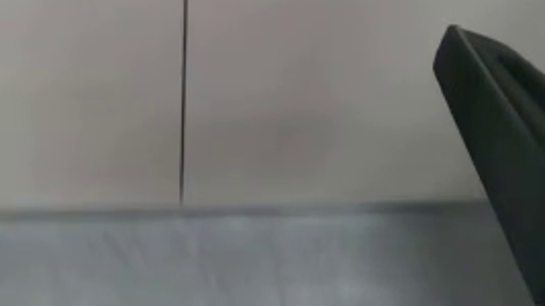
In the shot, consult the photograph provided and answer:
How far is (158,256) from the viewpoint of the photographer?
798 mm

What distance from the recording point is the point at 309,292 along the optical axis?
2.640 feet

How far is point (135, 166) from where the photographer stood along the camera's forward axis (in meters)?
0.726

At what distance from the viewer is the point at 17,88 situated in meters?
0.598

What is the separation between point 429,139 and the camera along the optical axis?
2.474 feet

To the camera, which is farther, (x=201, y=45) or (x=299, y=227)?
(x=299, y=227)

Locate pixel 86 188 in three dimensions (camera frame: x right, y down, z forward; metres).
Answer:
(-0.211, 0.041, 0.746)

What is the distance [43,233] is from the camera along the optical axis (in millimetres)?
790

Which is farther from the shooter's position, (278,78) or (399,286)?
(399,286)

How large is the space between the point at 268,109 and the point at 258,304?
0.244 m

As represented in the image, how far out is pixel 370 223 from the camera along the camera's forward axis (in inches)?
34.20

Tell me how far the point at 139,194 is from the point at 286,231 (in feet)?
0.617

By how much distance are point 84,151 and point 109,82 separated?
114 mm

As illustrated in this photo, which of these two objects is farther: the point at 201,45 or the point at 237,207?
the point at 237,207

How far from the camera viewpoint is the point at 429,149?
0.768 metres

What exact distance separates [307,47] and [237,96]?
0.278 ft

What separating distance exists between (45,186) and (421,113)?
40.9 centimetres

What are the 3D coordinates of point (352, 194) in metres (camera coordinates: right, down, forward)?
(0.089, 0.047, 0.826)

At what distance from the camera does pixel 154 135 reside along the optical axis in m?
0.687

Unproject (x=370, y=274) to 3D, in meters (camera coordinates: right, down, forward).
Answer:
(0.108, 0.139, 0.830)

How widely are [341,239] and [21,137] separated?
404 millimetres
